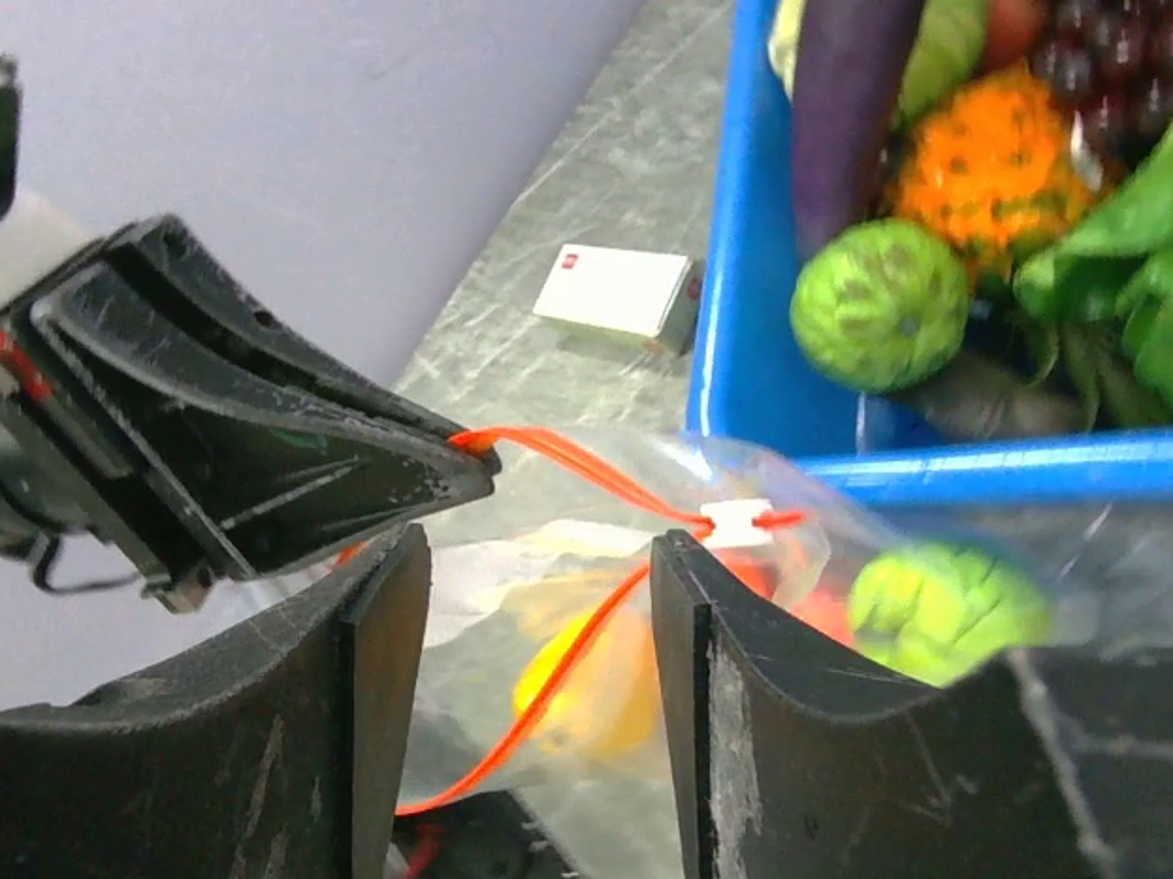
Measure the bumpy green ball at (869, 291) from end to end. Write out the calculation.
Physical size ~ 7.0 cm
Endpoints: (832, 241), (930, 372)
Size in the image = sqrt((930 - 832)**2 + (372 - 241)**2) = 164 px
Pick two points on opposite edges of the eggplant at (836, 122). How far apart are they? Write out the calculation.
Physical size ~ 4.2 cm
Endpoints: (793, 111), (885, 135)
Size in the image = sqrt((885 - 793)**2 + (135 - 111)**2) = 95 px
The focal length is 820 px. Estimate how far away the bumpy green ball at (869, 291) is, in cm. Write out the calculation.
Distance from the camera = focal length * physical size / size in the image = 820 * 7.0 / 164 = 35.0 cm
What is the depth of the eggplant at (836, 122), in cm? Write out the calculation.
Distance from the camera = focal length * physical size / size in the image = 820 * 4.2 / 95 = 36.3 cm
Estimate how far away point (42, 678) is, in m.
0.650
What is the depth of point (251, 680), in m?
0.079
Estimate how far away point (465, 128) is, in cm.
66.8
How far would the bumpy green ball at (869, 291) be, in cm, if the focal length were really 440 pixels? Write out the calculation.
Distance from the camera = focal length * physical size / size in the image = 440 * 7.0 / 164 = 18.8 cm
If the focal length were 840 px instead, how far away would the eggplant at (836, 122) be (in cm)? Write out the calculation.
Distance from the camera = focal length * physical size / size in the image = 840 * 4.2 / 95 = 37.1 cm
